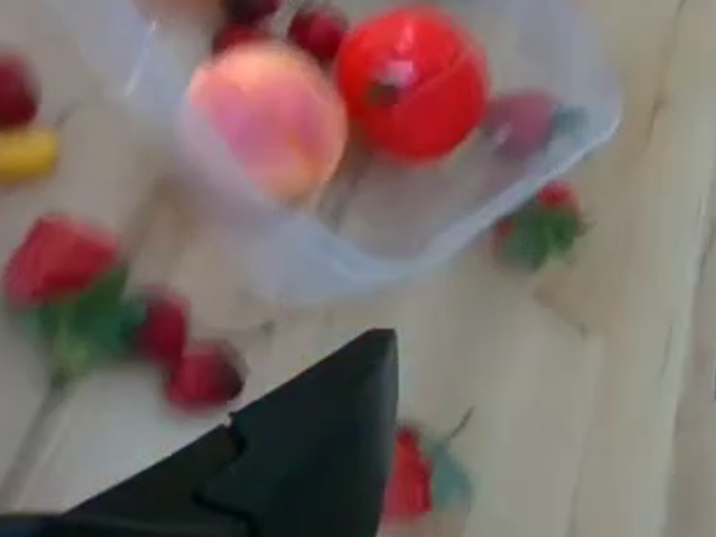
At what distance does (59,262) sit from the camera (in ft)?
0.749

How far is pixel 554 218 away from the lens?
0.991ft

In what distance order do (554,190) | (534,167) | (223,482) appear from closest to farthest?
(223,482) < (554,190) < (534,167)

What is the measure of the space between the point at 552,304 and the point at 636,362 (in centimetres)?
5.1

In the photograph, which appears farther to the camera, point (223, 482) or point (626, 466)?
point (626, 466)

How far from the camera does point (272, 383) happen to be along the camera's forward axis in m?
0.267

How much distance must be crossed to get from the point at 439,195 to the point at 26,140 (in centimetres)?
15.1

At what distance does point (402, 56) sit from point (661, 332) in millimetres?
183

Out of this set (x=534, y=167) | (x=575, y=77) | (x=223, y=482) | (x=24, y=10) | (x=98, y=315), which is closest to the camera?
(x=223, y=482)

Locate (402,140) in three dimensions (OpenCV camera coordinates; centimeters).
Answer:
(1.7, -4.8, 27.8)

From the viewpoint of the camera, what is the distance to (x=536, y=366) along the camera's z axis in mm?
310

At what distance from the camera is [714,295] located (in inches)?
14.35

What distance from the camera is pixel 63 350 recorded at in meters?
0.232

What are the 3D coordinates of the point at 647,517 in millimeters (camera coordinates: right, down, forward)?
(123, 107, 308)

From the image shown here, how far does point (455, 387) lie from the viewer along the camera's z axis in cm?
29.3

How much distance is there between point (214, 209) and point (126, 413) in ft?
0.240

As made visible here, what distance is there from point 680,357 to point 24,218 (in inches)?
10.93

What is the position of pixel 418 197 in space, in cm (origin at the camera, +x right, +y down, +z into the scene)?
(2.6, -2.9, 31.2)

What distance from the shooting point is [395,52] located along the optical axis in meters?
0.268

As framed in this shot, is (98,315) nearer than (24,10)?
Yes

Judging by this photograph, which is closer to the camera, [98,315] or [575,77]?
[98,315]

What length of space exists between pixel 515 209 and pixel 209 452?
0.862 feet

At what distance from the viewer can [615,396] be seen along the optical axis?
1.052 ft
